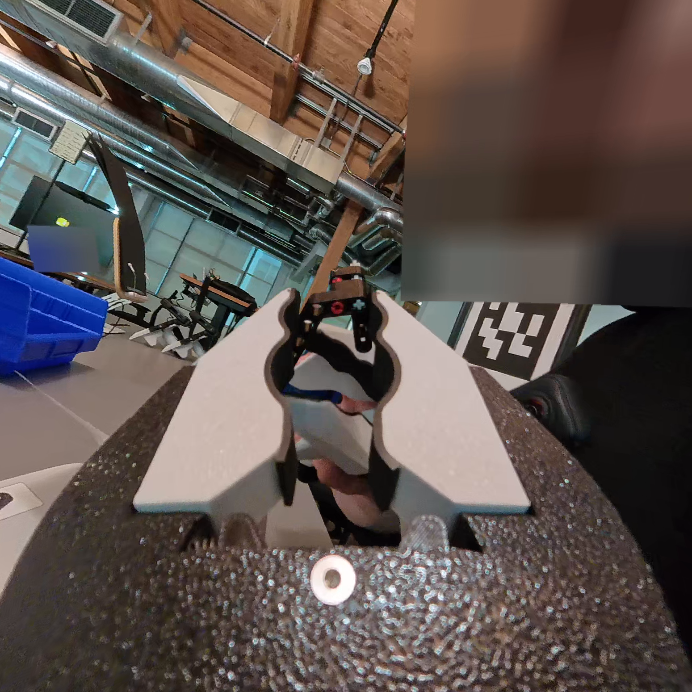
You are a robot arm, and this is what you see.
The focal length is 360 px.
The range from the camera to the brick assembly at x=326, y=308 is 0.134 m.
A string stretched from the black-and-white marker board at x=510, y=335 to the brick assembly at x=326, y=308 would measure 0.598 m.
The distance between the lens and the black-and-white marker board at x=510, y=335 is 0.651 m.
The z-distance from the camera to the spot at pixel x=677, y=621 is 0.172 m.
The camera sees the spot at pixel x=16, y=348 at a depth of 0.343 m.
A straight line from the spot at pixel x=286, y=23 to the spot at pixel x=329, y=14 would be 0.449 m long.
